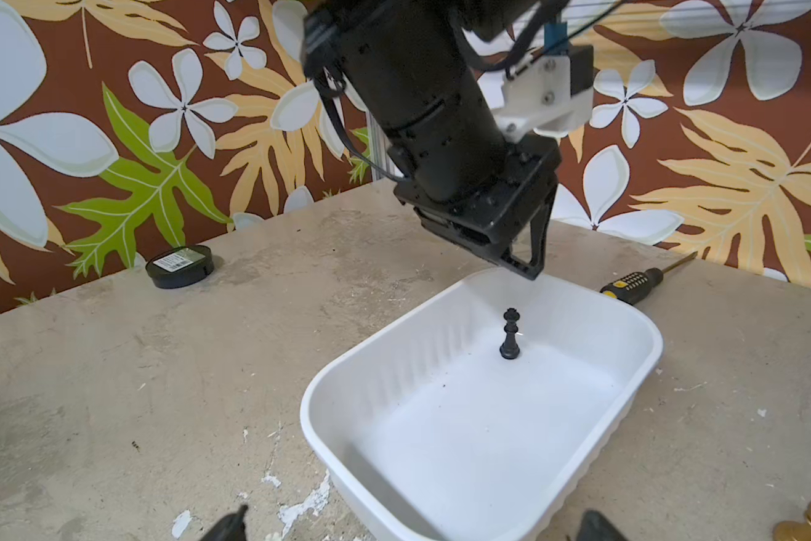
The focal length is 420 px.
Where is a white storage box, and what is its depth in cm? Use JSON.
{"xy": [457, 440], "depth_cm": 31.2}
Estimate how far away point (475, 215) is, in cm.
23.8
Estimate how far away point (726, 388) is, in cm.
33.7
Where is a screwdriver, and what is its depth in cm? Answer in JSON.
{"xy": [634, 286], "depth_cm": 42.3}
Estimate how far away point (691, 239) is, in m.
0.547
